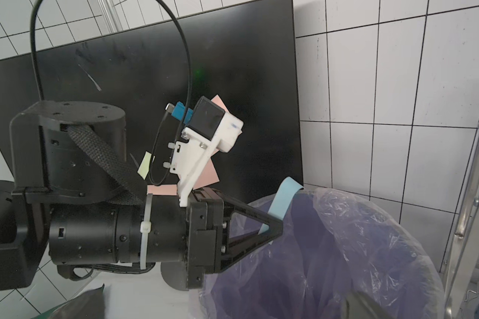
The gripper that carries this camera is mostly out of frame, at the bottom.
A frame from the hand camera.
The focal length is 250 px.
(1) If the jaws kept going straight ahead, would they pass within 2.8 cm of the blue sticky note at column 283, row 197?
Solution: No
(2) Along the line the hand is pointing, how far ahead of the fingertips does the blue sticky note at column 283, row 197 lie? No need to be exact.
Solution: 13 cm
